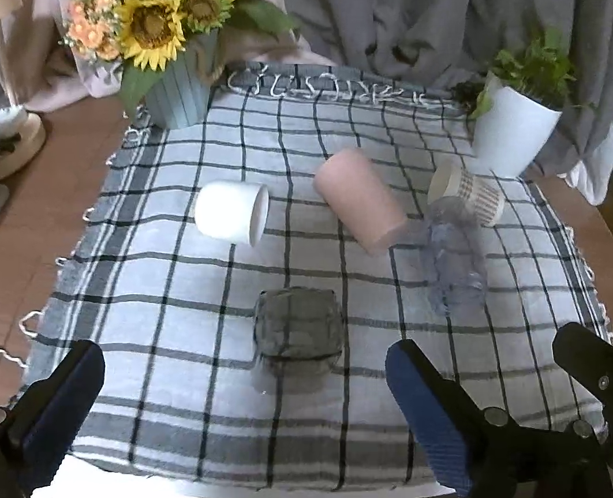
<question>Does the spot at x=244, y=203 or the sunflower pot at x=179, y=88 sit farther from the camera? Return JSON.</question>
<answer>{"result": "sunflower pot at x=179, y=88"}</answer>
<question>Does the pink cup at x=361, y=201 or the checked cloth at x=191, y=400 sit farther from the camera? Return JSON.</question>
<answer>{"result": "pink cup"}</answer>
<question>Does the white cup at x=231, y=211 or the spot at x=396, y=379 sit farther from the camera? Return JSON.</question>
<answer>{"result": "white cup at x=231, y=211"}</answer>
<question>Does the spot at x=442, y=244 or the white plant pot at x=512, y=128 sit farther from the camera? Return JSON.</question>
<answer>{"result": "white plant pot at x=512, y=128"}</answer>
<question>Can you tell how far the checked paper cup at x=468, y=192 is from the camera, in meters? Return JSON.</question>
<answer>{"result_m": 0.416}</answer>
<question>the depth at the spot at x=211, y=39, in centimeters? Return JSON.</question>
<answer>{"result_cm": 42.3}</answer>
